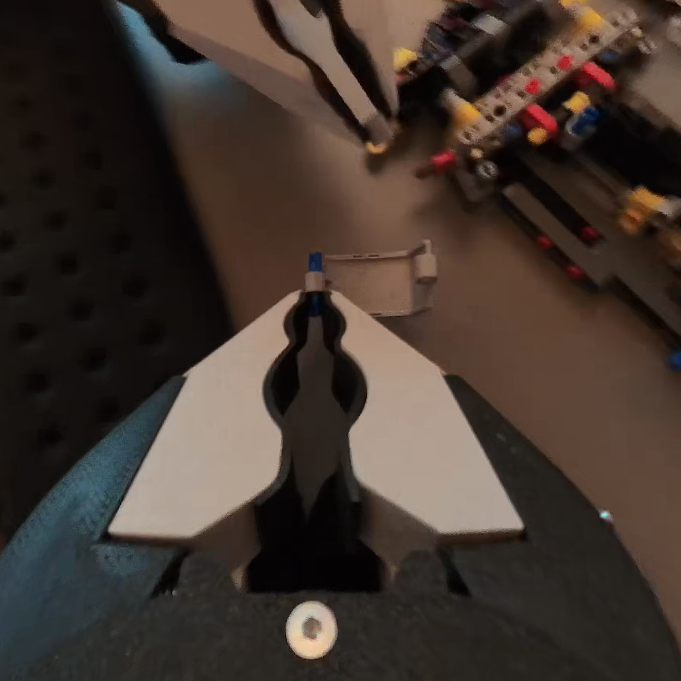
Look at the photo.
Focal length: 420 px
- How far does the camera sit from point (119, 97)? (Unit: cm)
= 18.5
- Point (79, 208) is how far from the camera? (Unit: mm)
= 170
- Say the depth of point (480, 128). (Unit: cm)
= 16.5
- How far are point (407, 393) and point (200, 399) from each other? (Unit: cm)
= 4.4
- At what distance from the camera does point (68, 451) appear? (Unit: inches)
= 5.8
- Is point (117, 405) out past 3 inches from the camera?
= yes
